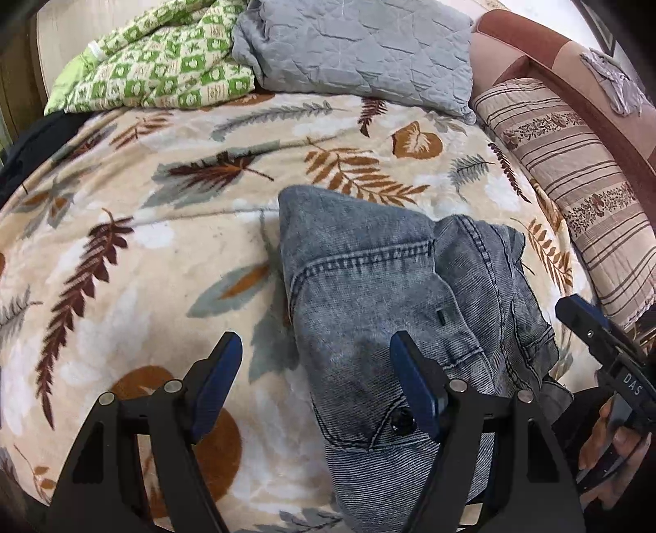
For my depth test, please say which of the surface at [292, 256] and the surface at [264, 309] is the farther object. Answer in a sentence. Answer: The more distant is the surface at [264, 309].
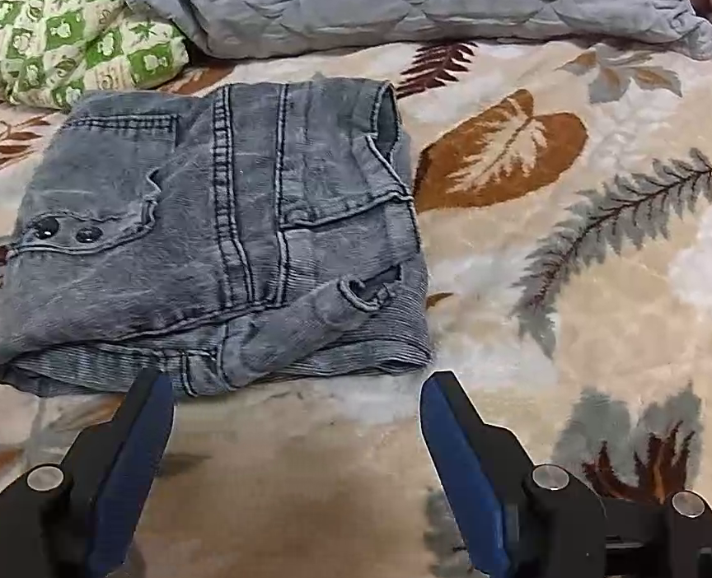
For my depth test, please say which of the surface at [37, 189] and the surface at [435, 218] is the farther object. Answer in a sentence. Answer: The more distant is the surface at [435, 218].
